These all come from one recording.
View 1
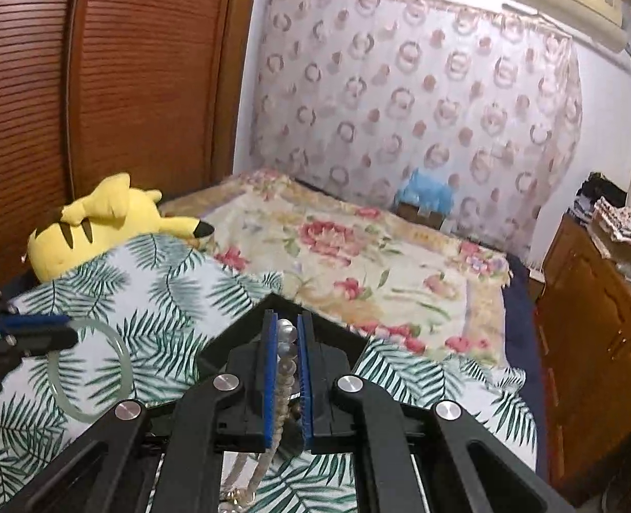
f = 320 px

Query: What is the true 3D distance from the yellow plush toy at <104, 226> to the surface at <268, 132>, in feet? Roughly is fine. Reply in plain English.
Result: Roughly 6 feet in a straight line.
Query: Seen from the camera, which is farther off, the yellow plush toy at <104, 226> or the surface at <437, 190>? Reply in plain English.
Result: The surface at <437, 190> is farther.
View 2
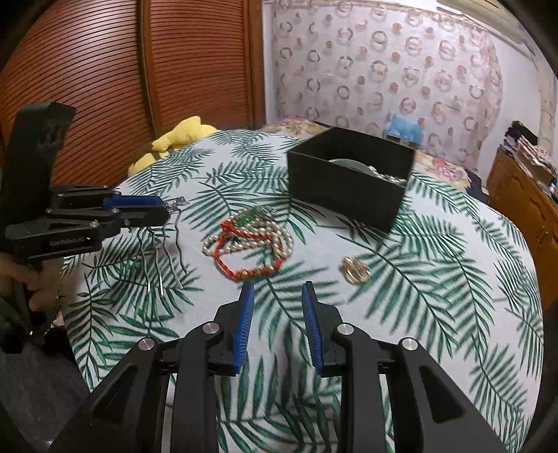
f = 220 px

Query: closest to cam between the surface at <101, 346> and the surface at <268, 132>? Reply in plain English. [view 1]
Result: Looks like the surface at <101, 346>.
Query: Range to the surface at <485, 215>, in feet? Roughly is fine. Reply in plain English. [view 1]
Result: Somewhere near 6 feet.
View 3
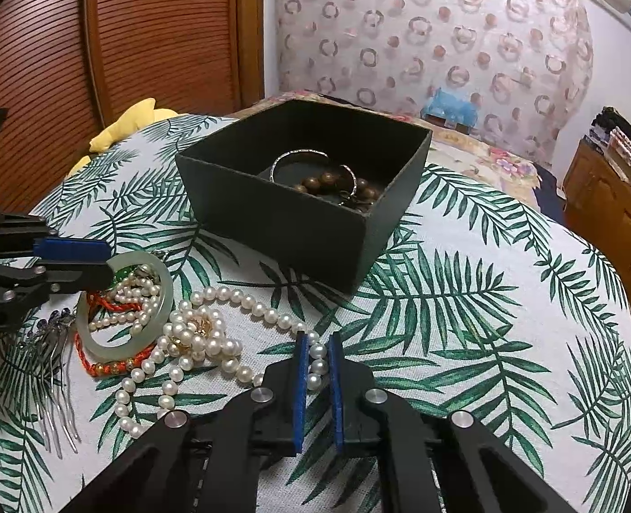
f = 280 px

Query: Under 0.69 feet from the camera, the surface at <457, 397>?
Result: yes
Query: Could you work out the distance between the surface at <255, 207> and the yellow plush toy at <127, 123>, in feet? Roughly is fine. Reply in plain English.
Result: Straight line: 2 feet.
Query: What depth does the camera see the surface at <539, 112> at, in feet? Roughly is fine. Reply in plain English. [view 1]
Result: Its depth is about 5 feet.
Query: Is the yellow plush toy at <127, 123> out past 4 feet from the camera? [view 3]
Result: no
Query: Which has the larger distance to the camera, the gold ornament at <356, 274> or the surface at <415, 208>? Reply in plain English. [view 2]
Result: The surface at <415, 208> is further.
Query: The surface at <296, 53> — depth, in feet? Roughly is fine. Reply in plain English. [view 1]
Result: Close to 6 feet.
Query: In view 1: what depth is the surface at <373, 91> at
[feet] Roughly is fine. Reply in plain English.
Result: About 6 feet.
